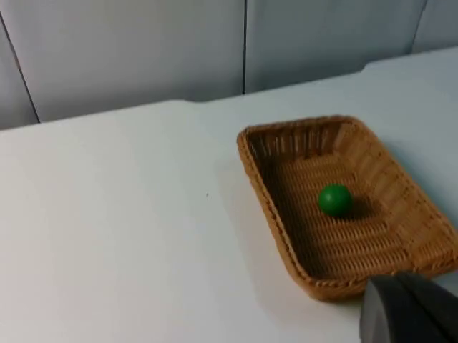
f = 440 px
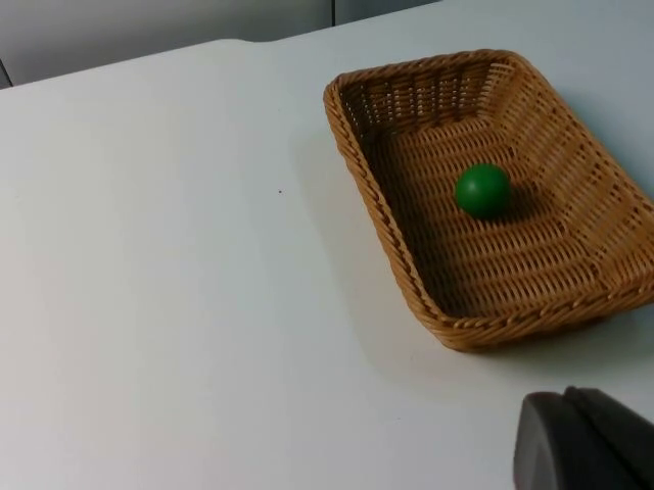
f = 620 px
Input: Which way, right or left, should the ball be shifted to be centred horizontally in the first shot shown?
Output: left
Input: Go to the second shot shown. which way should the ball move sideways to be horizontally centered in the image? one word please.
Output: left
